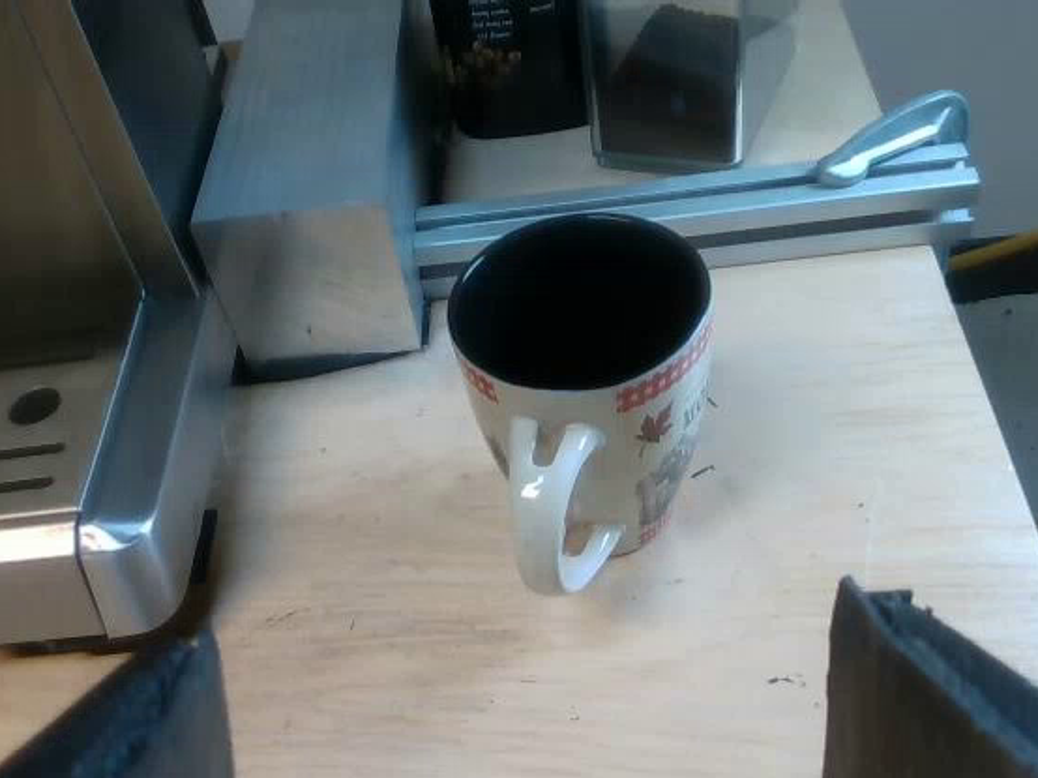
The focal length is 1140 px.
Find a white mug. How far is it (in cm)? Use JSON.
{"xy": [585, 394], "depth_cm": 33.3}
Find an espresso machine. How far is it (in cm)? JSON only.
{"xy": [23, 375], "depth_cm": 44.3}
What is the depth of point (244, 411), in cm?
49.8
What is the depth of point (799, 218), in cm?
49.3
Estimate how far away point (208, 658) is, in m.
0.104
